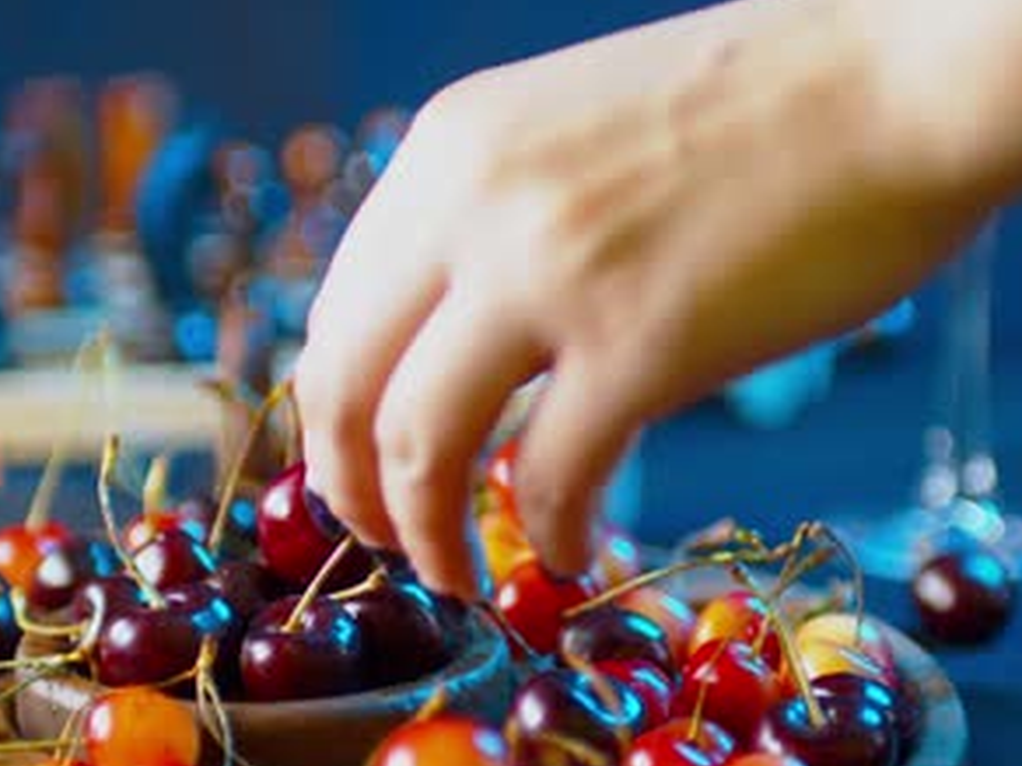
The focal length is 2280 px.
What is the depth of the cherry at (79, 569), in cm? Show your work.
Endpoints: (25, 596), (106, 542)
Real size ≈ 2.9 cm
Apparent size = √((106 − 25)² + (596 − 542)²) = 97 px
Distance from the camera = focal length × real size ÷ apparent size = 2280 × 2.9 ÷ 97 = 68.2 cm
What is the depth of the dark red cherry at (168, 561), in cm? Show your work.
Endpoints: (132, 561), (214, 561)
Real size ≈ 2.3 cm
Apparent size = 214 − 132 = 82 px
Distance from the camera = focal length × real size ÷ apparent size = 2280 × 2.3 ÷ 82 = 64.0 cm
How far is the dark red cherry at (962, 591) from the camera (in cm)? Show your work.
Endpoints: (910, 596), (1014, 596)
Real size ≈ 3.7 cm
Apparent size = 1014 − 910 = 104 px
Distance from the camera = focal length × real size ÷ apparent size = 2280 × 3.7 ÷ 104 = 81.1 cm
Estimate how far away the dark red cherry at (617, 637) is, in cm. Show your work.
Endpoints: (560, 640), (670, 648)
Real size ≈ 3.1 cm
Apparent size = √((670 − 560)² + (648 − 640)²) = 110 px
Distance from the camera = focal length × real size ÷ apparent size = 2280 × 3.1 ÷ 110 = 64.3 cm
